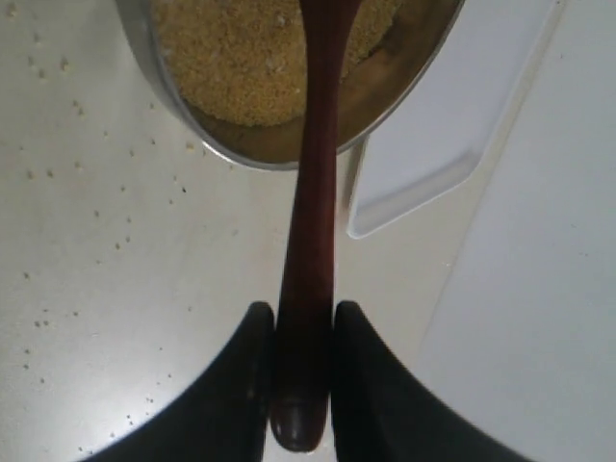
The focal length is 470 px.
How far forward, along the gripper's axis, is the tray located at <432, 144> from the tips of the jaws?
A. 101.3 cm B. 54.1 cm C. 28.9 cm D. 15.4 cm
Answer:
C
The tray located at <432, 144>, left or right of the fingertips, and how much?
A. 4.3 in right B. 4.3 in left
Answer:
A
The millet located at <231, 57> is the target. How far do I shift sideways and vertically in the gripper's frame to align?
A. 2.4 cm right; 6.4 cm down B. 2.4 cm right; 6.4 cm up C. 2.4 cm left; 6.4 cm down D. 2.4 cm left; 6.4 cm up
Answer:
D
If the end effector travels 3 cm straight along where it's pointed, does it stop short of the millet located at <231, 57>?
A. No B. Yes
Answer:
B
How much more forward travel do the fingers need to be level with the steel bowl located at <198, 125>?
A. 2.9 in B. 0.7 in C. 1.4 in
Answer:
C
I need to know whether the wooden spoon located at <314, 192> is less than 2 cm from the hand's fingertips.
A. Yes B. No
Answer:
B
